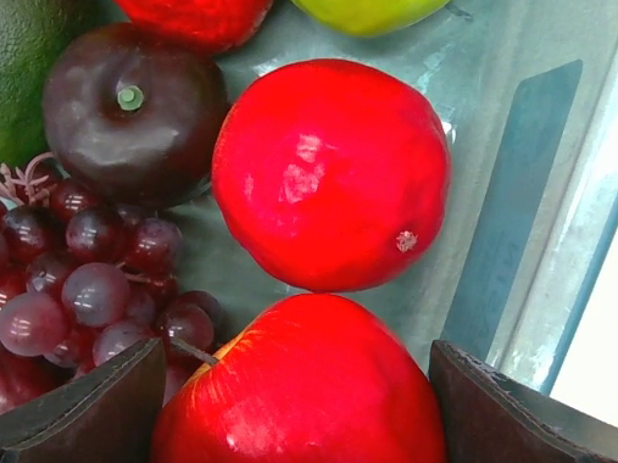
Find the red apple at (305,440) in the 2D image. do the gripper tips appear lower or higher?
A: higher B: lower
A
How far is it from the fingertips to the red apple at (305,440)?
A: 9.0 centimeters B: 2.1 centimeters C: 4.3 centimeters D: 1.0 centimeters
C
